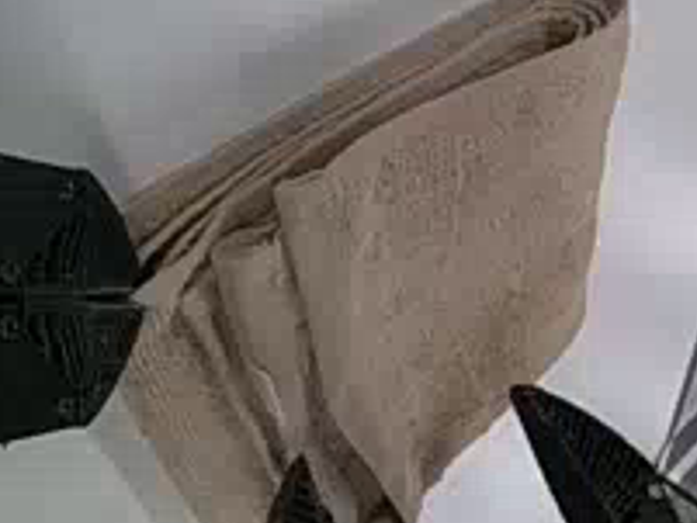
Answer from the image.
Work out how far the spot at (345, 361) is from the camera's viewpoint. (in cm) Format: JSON Answer: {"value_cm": 25.0}
Depth check: which is nearer the camera, the spot at (8, 320) or the spot at (241, 400)? Format: JSON Answer: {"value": "spot at (8, 320)"}
How far back from the spot at (331, 154) is the spot at (403, 458) along the optical axis (cm)? Format: JSON Answer: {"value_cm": 4.9}
From this vantage point, how far off is the spot at (46, 403) (cm)? Format: JSON Answer: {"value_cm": 17.4}
Estimate the distance from the camera to the spot at (358, 344). (in cm) Format: JSON Answer: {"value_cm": 25.4}
How far is it from the spot at (358, 344) over to the spot at (403, 458) (cm)? Format: JSON Answer: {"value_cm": 5.9}
